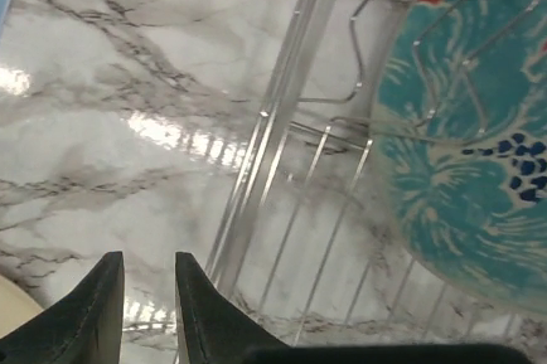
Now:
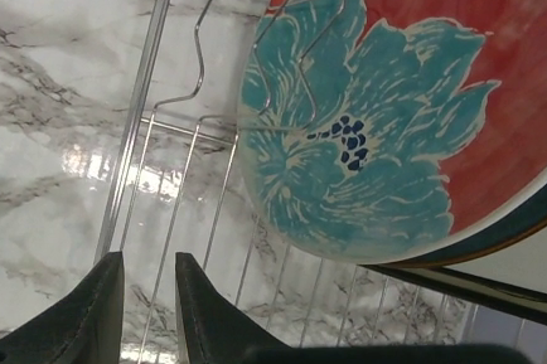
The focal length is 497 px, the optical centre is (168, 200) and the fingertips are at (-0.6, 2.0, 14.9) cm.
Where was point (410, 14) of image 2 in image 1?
out of view
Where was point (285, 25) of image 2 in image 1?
[442, 16]
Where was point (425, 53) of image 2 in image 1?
out of view
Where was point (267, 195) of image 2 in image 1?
[407, 214]
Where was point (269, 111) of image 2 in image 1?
[412, 115]
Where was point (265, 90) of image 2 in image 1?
[408, 90]
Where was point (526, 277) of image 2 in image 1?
out of view
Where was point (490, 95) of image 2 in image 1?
out of view
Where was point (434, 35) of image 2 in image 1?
out of view
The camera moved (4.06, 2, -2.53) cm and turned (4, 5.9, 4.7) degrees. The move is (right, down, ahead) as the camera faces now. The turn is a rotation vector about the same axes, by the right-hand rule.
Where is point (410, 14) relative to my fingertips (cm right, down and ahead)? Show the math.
In image 1: out of view, so can't triangulate
Depth ≈ 25.0 cm
Right of the camera ≈ 12.3 cm
Down from the camera ≈ -9.5 cm
From the fingertips = (right, down, depth) - fingertips = (12.3, -9.5, 25.0) - (-0.6, 2.0, 14.9) = (12.9, -11.5, 10.1) cm
If I closed now, would that point be between the fingertips? no
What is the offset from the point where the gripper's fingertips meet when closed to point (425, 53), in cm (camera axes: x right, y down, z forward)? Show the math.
In image 1: out of view, so can't triangulate
Depth ≈ 23.9 cm
Right of the camera ≈ 12.5 cm
Down from the camera ≈ -7.2 cm
From the fingertips = (right, down, depth) - fingertips = (12.5, -7.2, 23.9) - (-0.6, 2.0, 14.9) = (13.1, -9.2, 9.0) cm
If I closed now, would that point be between the fingertips? no
